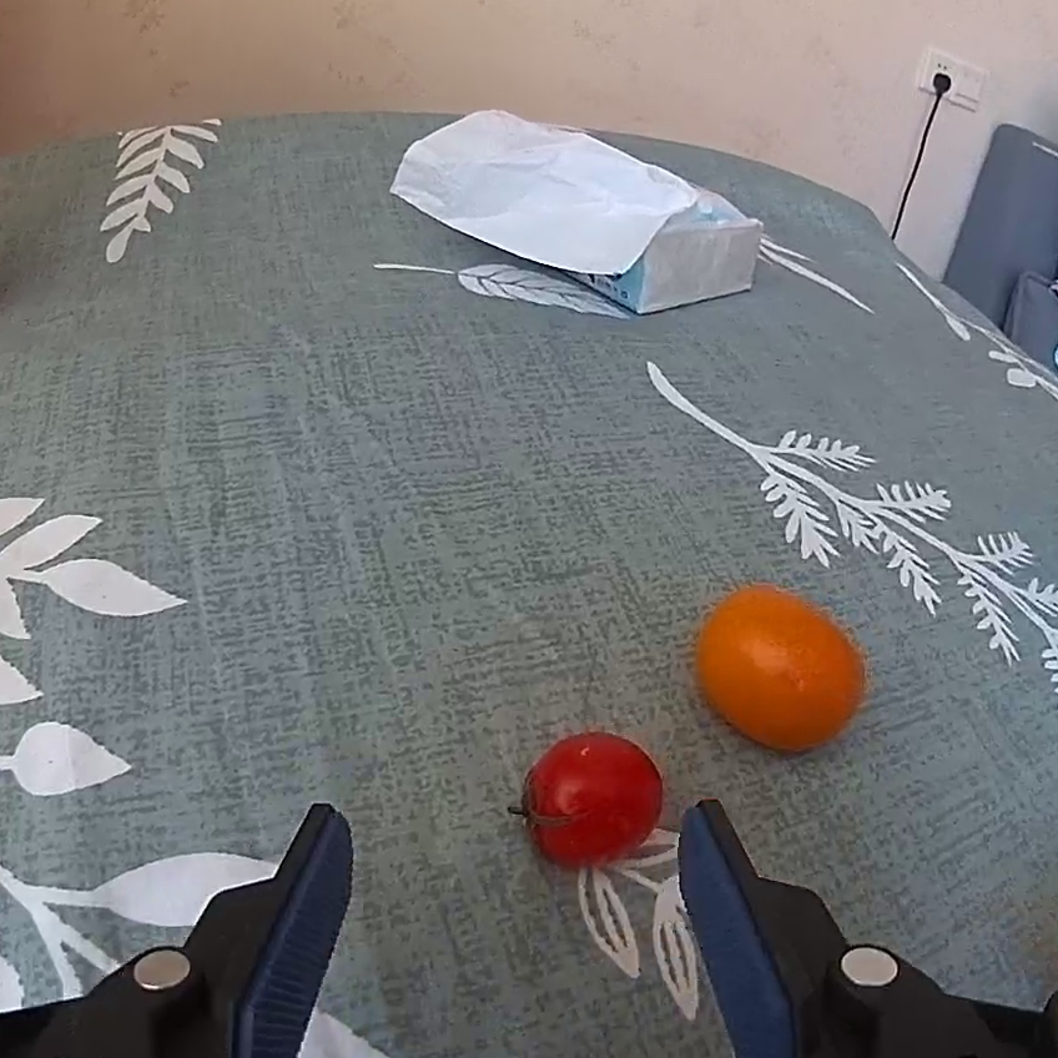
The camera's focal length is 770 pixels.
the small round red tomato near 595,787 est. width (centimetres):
2.7
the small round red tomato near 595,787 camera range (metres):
0.143
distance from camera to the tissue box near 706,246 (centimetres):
31.2
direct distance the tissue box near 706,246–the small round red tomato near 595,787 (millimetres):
273
